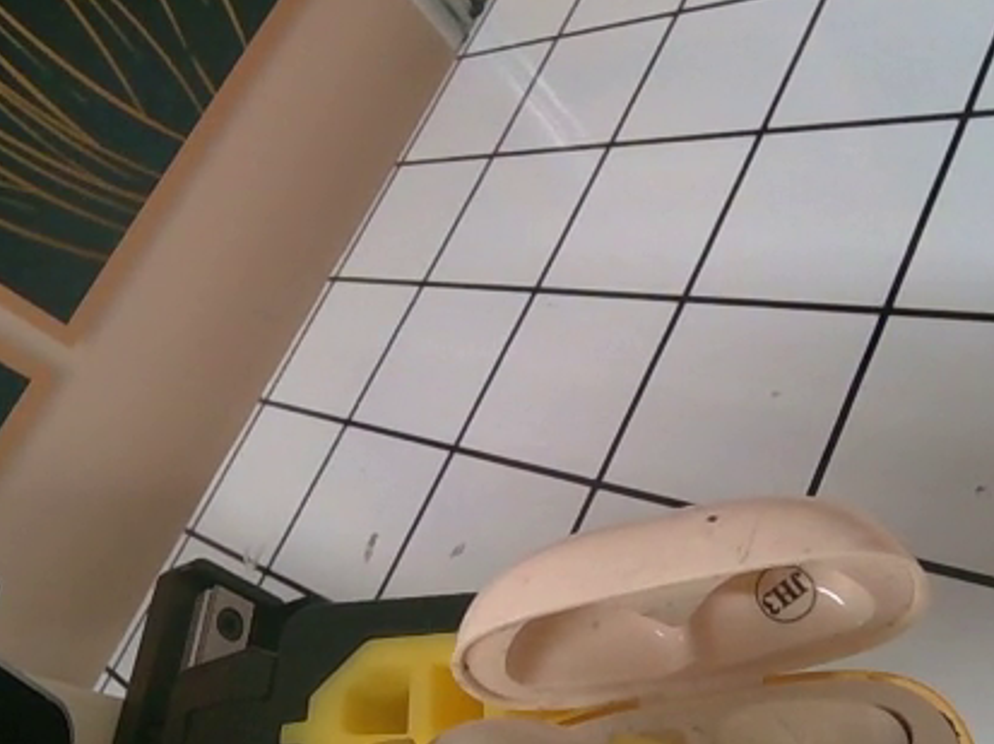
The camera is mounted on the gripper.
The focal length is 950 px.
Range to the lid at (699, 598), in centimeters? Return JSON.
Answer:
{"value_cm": 10.3}
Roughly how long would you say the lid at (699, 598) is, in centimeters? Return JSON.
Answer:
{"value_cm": 5.0}
